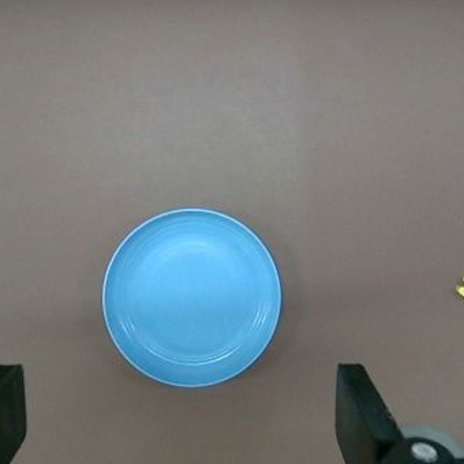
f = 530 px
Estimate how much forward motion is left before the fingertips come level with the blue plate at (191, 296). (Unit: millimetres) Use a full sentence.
The gripper's remaining advance to be level with the blue plate at (191, 296) is 431 mm.
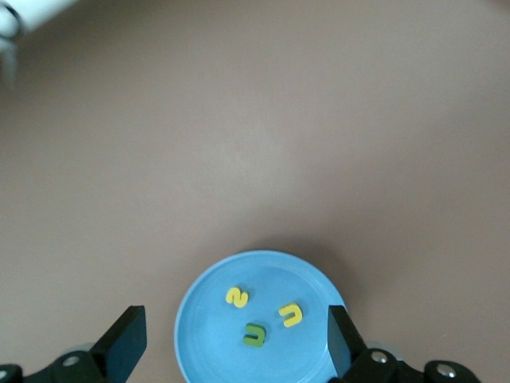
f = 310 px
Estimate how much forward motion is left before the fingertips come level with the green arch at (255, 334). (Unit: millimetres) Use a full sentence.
The gripper's remaining advance to be level with the green arch at (255, 334) is 190 mm.
